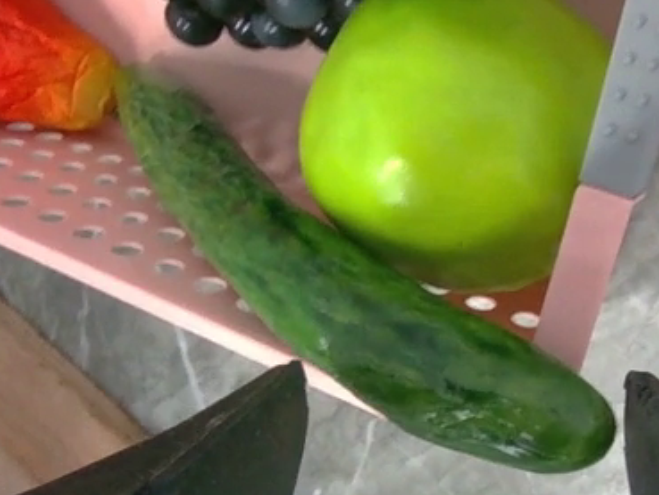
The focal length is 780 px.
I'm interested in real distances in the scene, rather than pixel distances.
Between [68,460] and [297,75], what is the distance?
8.45 inches

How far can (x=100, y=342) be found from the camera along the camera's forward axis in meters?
0.363

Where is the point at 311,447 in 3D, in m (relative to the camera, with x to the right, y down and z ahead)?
(-0.006, 0.079, 0.308)

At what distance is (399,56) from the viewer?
0.165m

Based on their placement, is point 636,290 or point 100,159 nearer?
point 636,290

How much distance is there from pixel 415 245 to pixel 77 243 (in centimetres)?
10.4

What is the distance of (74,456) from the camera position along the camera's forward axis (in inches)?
14.70

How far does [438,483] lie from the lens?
277 mm

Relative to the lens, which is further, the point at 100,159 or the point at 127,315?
the point at 127,315

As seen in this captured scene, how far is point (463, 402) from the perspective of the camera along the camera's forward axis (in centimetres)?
14.3

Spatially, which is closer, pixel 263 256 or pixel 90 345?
pixel 263 256

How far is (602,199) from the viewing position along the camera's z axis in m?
0.138

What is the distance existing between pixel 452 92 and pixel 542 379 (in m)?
0.061

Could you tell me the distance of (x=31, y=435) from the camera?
0.386 m

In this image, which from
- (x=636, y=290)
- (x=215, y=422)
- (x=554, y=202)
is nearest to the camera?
(x=215, y=422)

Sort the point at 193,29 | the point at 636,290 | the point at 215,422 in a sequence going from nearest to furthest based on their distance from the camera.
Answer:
the point at 215,422, the point at 636,290, the point at 193,29

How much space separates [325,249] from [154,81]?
12.8cm

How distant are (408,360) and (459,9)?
74mm

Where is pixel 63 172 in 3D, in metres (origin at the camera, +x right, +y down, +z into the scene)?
(-0.084, -0.024, 0.278)

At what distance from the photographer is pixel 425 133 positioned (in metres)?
0.161

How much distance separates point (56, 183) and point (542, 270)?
16.3 centimetres

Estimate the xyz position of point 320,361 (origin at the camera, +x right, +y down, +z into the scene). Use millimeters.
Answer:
(-1, 24, 167)

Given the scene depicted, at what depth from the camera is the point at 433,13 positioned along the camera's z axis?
0.165 m
